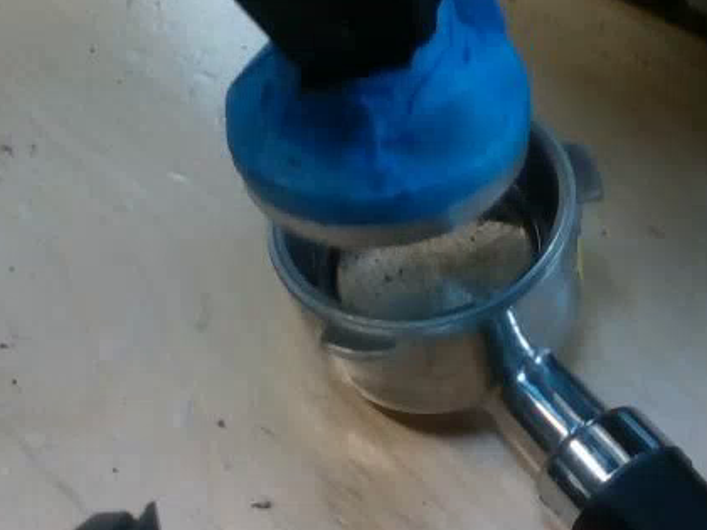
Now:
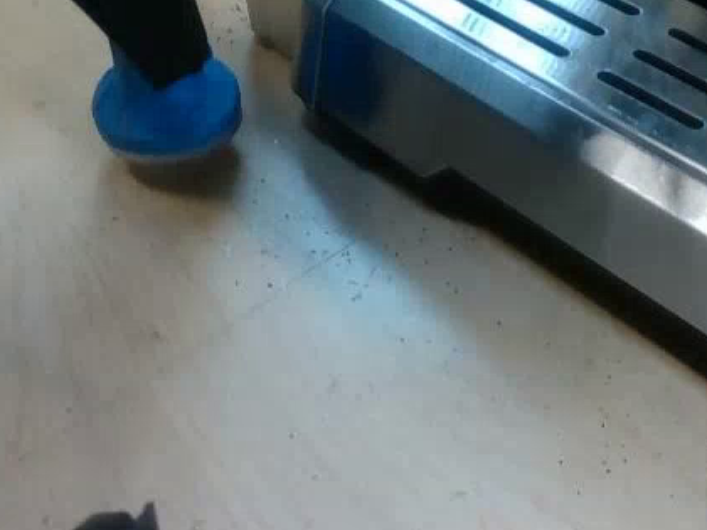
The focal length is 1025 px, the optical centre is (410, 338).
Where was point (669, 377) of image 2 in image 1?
out of view
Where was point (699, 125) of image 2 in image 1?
out of view
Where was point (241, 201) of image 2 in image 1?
out of view
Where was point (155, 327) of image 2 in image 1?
out of view
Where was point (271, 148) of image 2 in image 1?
out of view
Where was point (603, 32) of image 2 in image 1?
out of view
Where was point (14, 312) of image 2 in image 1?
out of view
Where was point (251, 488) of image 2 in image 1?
[55, 100]
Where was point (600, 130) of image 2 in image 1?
out of view
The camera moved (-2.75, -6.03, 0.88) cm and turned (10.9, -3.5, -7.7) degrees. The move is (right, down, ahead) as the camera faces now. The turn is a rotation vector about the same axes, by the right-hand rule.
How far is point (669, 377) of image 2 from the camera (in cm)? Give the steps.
Same point in image 1: out of view, so can't triangulate
Depth by eye ~ 29.4 cm
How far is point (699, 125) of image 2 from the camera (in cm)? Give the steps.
Same point in image 1: out of view, so can't triangulate
Depth by eye ~ 28.3 cm
